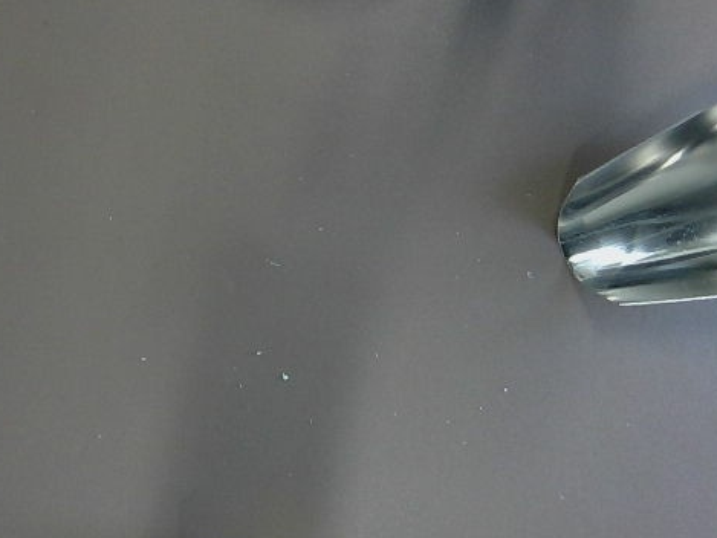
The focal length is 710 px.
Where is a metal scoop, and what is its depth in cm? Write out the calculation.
Pixel: (699, 213)
Endpoints: (679, 124), (699, 299)
Size in the image = √((699 − 679)² + (299 − 124)²) = 176 px
Physical size ≈ 9.1 cm
Distance = focal length × physical size ÷ size in the image = 710 × 9.1 ÷ 176 = 36.7 cm
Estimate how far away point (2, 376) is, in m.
0.404
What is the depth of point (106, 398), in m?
0.398
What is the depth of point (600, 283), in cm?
37.4
